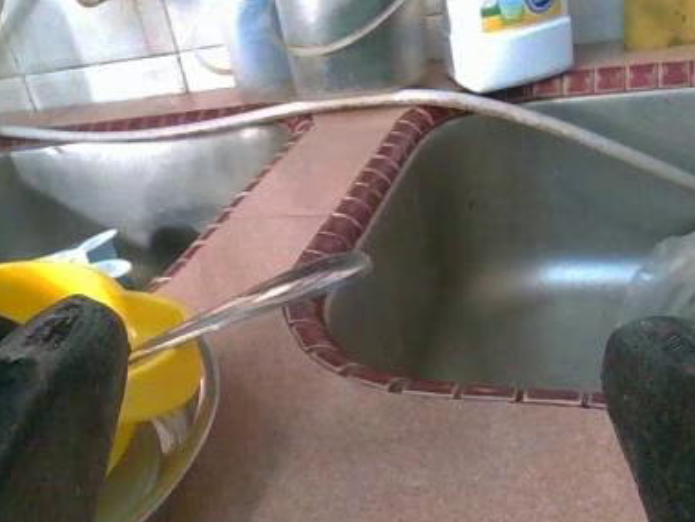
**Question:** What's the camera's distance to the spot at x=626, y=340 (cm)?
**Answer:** It's 9.7 centimetres away.

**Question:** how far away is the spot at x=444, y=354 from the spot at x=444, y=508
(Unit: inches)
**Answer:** Around 11.8 inches.

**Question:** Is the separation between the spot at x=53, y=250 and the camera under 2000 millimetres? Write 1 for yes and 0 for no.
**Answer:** 1

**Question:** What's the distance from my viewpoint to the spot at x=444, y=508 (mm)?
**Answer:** Roughly 198 millimetres.

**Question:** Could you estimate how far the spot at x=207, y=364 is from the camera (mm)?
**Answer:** Somewhere near 233 millimetres.

